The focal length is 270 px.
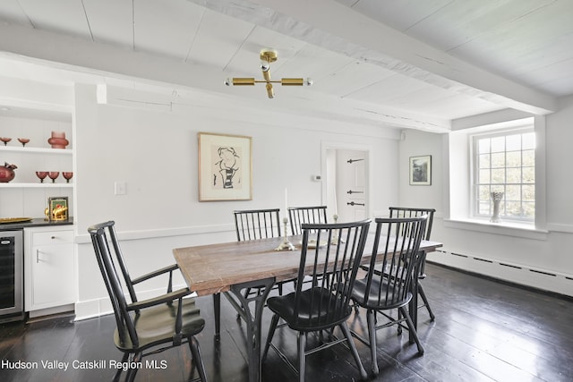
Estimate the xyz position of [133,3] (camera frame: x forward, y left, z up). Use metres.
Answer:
(1.49, 0.83, 1.02)

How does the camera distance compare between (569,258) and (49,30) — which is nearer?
(49,30)

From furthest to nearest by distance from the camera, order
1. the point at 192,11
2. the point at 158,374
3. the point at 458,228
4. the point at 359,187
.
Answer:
the point at 359,187 → the point at 458,228 → the point at 158,374 → the point at 192,11

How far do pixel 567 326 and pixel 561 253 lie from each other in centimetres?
107

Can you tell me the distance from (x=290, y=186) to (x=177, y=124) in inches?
65.0

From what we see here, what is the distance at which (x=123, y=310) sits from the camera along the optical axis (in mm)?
1385

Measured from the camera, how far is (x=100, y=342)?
88.5 inches

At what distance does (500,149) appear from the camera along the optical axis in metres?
3.95

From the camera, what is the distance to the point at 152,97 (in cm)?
294

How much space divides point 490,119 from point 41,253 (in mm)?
5401

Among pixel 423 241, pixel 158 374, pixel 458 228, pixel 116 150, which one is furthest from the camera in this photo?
pixel 458 228

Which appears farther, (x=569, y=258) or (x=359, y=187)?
(x=359, y=187)

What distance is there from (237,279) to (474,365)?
1.78m

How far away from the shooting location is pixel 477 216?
4.25 m

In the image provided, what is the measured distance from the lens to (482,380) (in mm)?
1761

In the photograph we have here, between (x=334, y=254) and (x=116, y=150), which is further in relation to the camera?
(x=116, y=150)

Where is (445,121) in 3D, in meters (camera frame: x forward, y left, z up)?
(4.05, -2.35, 1.03)

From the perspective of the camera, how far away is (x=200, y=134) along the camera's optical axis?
3207 mm

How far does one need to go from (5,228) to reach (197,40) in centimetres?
242

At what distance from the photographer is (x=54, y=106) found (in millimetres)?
2703

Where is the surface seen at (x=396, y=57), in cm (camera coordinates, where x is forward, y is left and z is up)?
(175, -70, 85)

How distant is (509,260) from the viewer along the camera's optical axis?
3.55m

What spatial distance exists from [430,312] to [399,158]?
3.02 m
